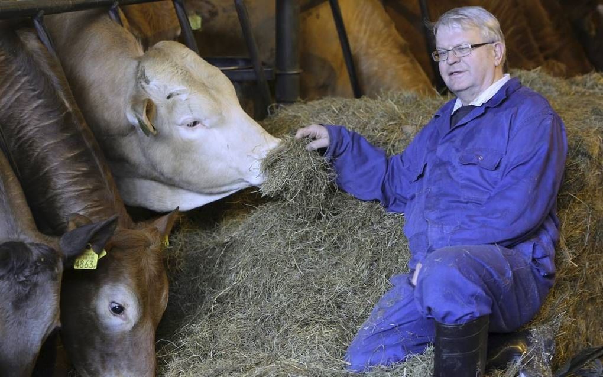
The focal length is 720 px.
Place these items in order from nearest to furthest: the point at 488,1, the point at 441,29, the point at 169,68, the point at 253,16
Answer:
the point at 441,29 → the point at 169,68 → the point at 253,16 → the point at 488,1

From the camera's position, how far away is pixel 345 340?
341 cm

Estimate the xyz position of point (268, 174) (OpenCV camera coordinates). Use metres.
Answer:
(-0.19, -0.08, 3.97)

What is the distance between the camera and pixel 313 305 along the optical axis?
11.9 feet

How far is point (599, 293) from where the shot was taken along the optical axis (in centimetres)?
416

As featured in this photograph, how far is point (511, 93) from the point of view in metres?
3.35

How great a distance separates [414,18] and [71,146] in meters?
5.43

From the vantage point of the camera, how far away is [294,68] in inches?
233

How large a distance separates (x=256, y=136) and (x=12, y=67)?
1.36 m

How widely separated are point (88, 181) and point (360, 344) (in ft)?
5.12

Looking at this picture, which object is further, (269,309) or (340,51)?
(340,51)

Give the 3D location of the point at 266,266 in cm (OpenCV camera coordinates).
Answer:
(-19, 42, 391)

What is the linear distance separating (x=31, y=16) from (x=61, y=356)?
183 centimetres

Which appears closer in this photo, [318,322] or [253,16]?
[318,322]

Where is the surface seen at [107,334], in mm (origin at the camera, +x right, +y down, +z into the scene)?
(-890, 670, 3295)

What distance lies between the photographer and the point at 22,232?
10.0ft

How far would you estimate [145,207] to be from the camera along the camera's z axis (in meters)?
4.59

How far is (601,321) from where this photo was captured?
13.9ft

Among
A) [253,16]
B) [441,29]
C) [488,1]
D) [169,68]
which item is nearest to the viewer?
[441,29]

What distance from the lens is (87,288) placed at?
329 centimetres

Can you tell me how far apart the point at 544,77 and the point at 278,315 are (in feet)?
13.0

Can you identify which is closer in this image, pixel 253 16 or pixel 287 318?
pixel 287 318

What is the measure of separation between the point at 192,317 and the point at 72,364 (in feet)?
2.15
